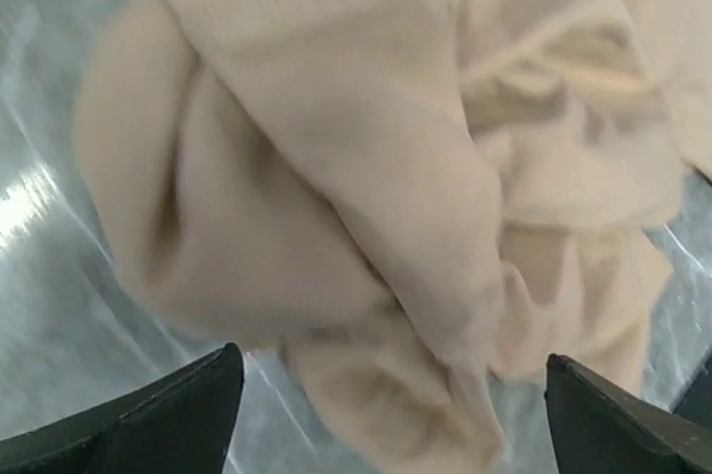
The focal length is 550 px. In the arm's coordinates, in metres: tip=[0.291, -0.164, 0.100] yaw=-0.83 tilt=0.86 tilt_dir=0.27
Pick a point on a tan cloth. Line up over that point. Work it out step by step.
Tan cloth: pixel (393, 173)
Spot straight below the gripper: (315, 322)
Offset right in the picture ≈ 0.011 m
Offset up in the picture ≈ 0.054 m
Picture right, in the arm's axes = (cos(yaw), sin(yaw)) = (cos(-0.83), sin(-0.83)) = (0.675, -0.738)
Picture up, in the arm's axes = (-sin(yaw), cos(yaw)) = (0.738, 0.675)
Move = offset right × picture right + offset up × picture up = 0.011 × (0.675, -0.738) + 0.054 × (0.738, 0.675) = (0.047, 0.028) m
New position = tip + move = (0.291, -0.164) + (0.047, 0.028) = (0.338, -0.136) m
Length of the move = √(0.047² + 0.028²) = 0.055 m
Lined up before moving (within 0.02 m)? 0.055 ≥ 0.02, so no
